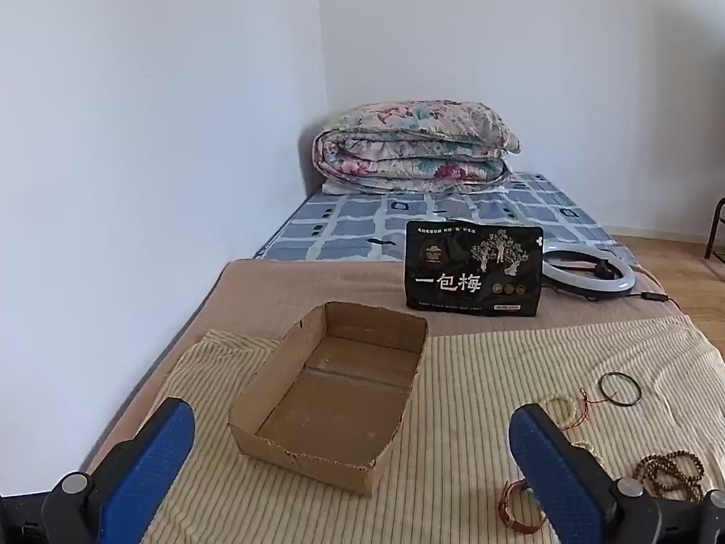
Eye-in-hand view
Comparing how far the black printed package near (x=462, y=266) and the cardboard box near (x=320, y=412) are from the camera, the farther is the black printed package.
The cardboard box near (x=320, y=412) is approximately eighteen centimetres in width.
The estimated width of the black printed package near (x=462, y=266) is fifteen centimetres.
